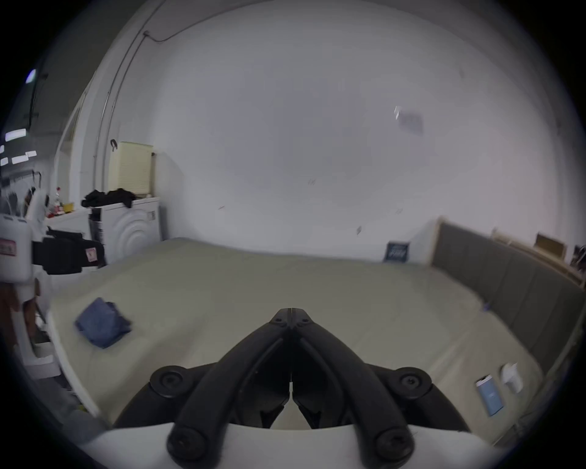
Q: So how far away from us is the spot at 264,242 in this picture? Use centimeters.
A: 121.0
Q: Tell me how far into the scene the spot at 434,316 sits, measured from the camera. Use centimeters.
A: 46.1
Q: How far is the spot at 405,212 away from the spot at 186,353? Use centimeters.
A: 133.2
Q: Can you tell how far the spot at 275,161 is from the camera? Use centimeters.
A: 107.7
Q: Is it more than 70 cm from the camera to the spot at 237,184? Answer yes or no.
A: Yes
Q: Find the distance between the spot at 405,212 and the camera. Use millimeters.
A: 1017
